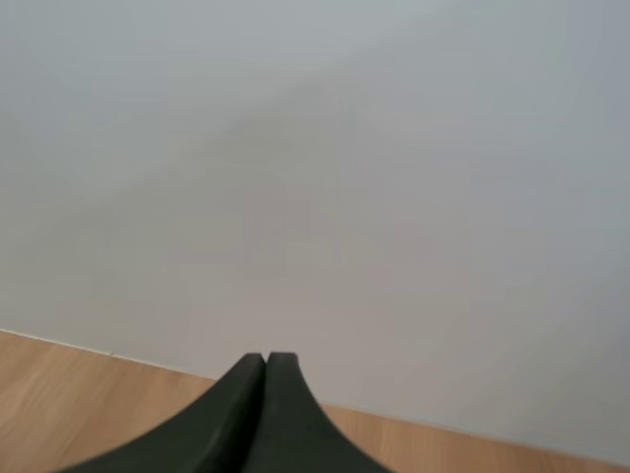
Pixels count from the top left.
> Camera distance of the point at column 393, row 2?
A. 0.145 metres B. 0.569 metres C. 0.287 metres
C. 0.287 metres
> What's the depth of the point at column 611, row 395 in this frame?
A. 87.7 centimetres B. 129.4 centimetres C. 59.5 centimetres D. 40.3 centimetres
D. 40.3 centimetres
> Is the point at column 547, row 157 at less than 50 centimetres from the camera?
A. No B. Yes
B. Yes
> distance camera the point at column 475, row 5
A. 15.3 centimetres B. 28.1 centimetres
B. 28.1 centimetres
